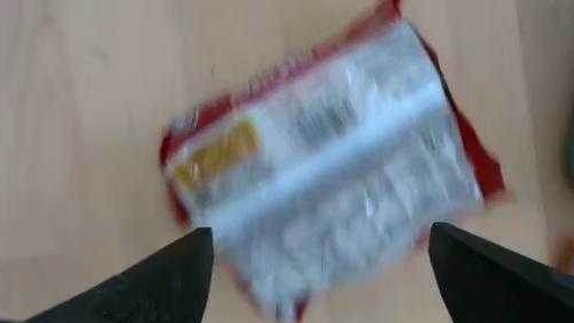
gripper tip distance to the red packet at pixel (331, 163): 4.7 centimetres
